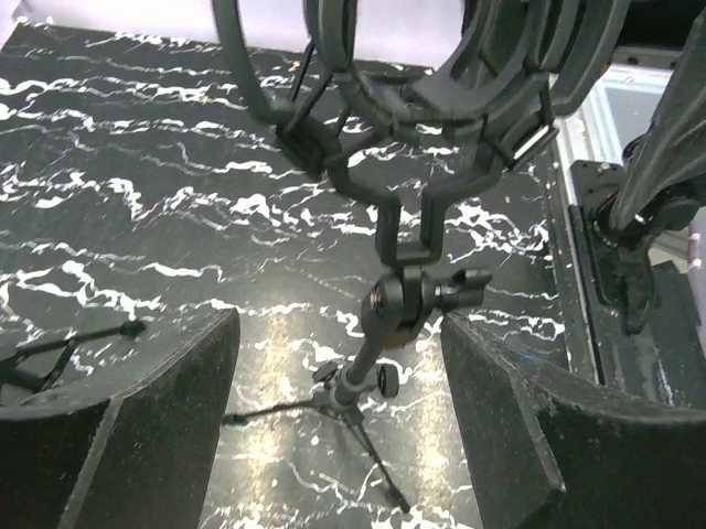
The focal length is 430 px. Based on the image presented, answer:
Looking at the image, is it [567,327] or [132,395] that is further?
[567,327]

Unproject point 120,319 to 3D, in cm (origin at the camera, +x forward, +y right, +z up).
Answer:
(42.1, -22.0, -5.0)

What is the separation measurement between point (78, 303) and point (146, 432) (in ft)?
1.34

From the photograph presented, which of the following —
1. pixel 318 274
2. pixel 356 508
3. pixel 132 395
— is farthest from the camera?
pixel 318 274

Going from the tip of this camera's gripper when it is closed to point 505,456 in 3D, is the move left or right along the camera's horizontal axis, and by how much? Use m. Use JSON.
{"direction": "right", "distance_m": 0.036}

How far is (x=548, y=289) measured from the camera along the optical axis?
0.48 meters

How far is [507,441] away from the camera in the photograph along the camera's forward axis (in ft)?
0.30

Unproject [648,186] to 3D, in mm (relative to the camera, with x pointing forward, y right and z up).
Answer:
(186, 132, 36)

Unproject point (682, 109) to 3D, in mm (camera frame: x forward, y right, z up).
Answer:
(168, 133, 62)

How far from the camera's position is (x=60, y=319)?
0.41 metres

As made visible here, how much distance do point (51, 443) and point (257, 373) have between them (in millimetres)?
366

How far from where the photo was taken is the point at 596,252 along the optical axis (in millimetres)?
498

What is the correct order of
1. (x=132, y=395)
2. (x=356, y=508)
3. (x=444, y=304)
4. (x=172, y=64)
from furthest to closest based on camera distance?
(x=172, y=64), (x=356, y=508), (x=444, y=304), (x=132, y=395)

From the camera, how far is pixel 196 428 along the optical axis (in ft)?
0.36

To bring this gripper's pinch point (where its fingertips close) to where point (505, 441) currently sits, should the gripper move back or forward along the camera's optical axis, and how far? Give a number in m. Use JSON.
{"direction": "back", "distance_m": 0.057}

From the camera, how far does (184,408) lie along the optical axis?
4.01 inches

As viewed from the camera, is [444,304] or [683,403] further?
[683,403]

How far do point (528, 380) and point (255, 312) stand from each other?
37.4 cm

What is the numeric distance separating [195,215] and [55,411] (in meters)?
0.44

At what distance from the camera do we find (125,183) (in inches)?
19.16

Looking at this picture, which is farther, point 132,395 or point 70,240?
point 70,240

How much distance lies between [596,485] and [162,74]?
0.64 meters

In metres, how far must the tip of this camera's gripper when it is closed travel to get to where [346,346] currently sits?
0.29

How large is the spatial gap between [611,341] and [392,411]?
256mm

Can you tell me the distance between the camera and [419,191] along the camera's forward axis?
1.704 feet

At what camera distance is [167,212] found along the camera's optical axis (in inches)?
18.74

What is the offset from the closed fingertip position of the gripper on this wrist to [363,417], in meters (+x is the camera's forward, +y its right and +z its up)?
(0.245, 0.019, -0.118)
